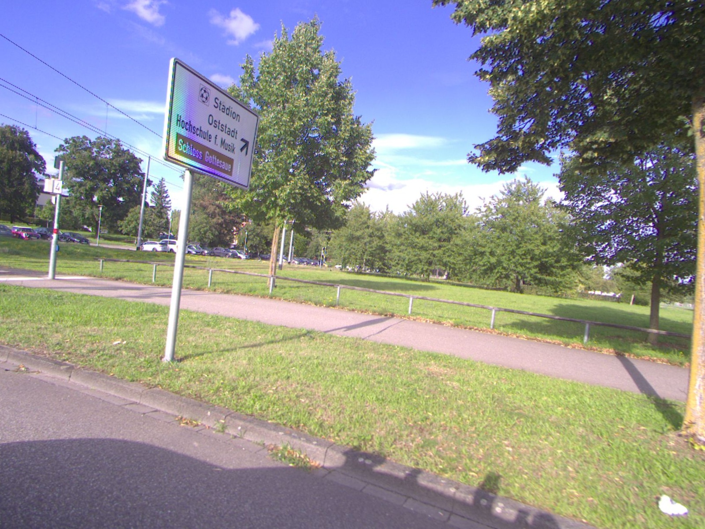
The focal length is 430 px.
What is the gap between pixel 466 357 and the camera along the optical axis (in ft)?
25.7

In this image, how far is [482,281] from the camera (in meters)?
37.0

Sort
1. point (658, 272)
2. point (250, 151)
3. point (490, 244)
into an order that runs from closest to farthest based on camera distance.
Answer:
1. point (250, 151)
2. point (658, 272)
3. point (490, 244)

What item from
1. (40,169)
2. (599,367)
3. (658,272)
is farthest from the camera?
(40,169)

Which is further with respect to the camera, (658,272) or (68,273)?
(68,273)

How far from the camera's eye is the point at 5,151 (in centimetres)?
7060

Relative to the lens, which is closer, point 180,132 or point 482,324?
point 180,132

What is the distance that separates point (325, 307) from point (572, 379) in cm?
736

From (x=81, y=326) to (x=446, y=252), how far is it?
129 feet

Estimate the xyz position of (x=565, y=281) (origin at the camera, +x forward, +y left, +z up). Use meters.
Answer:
(34.90, -17.25, -1.37)

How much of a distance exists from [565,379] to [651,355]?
14.3 feet

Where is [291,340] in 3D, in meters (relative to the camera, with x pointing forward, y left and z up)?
(7.71, 1.09, -1.31)

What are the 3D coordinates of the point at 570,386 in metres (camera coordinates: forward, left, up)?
(6.29, -3.21, -1.73)

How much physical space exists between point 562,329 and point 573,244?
2518 millimetres

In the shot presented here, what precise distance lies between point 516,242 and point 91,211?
6367cm

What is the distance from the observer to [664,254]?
10.6 m

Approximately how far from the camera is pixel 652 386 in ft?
23.4

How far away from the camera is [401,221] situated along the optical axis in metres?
44.1

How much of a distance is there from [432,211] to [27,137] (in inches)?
2899

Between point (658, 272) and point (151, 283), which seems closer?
point (658, 272)

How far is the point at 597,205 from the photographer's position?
1194 centimetres

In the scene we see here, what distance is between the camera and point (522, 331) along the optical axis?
11.3m

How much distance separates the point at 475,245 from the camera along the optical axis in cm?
3873
